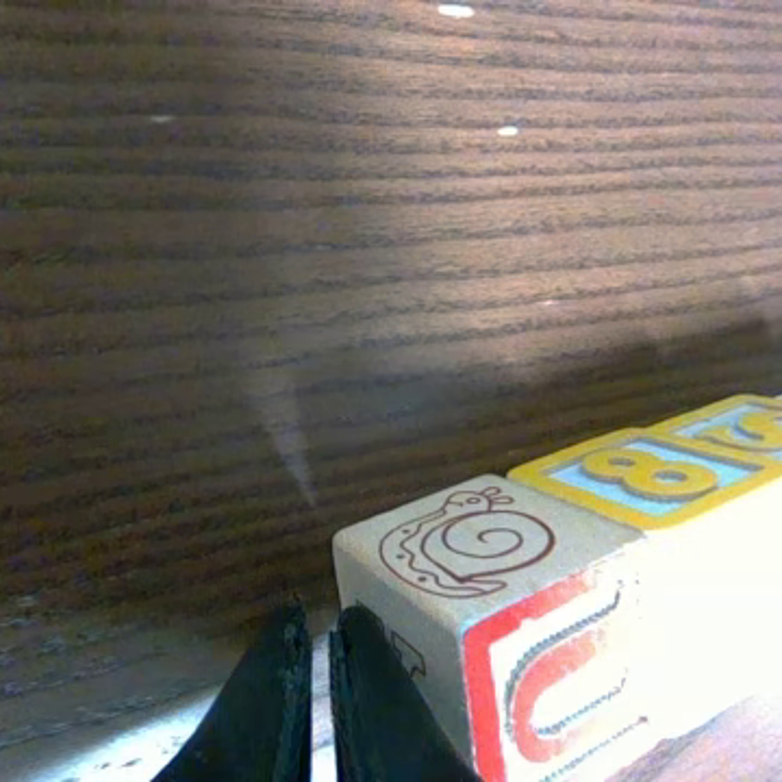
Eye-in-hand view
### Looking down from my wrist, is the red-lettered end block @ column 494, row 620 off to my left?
No

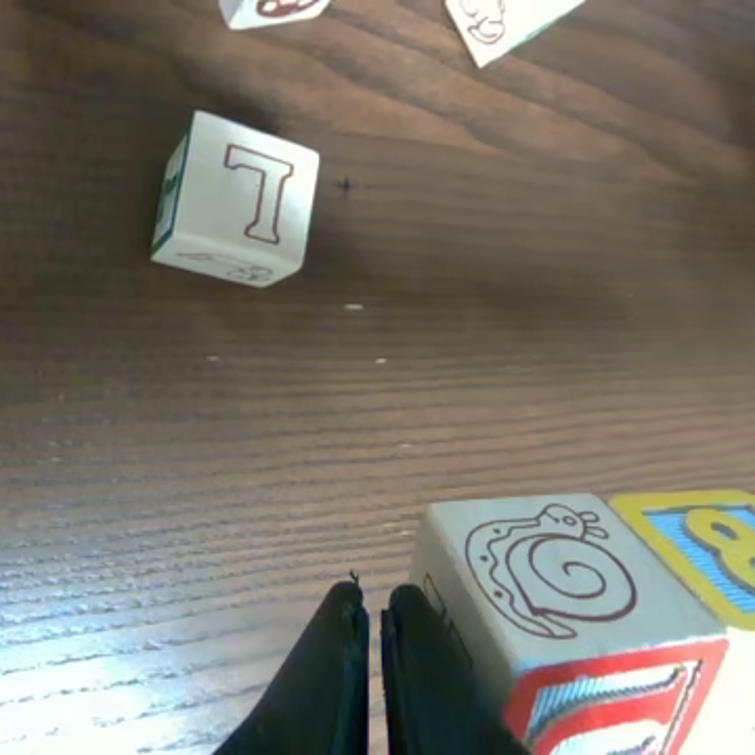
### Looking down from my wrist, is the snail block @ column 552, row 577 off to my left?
No

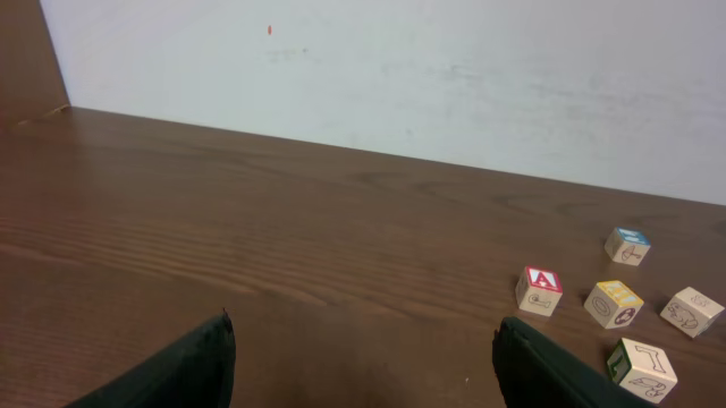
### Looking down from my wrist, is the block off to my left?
No

